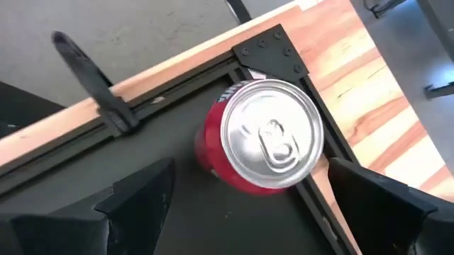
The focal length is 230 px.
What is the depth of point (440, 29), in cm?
133.5
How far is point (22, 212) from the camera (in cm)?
19.5
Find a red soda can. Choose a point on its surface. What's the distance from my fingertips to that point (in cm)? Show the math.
Where the fingertips would meet: pixel (252, 167), depth ≈ 10.9 cm
Red soda can: pixel (259, 138), depth ≈ 11.2 cm
Ahead = object depth - fingertip depth = 11.2 - 10.9 = 0.3 cm
Right of the fingertips ≈ 0.3 cm
Down from the fingertips ≈ -1.4 cm
Distance = √(ahead² + right² + down²) = √(0.3² + 0.3² + (-1.4)²) = 1.5 cm
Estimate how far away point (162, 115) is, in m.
0.224
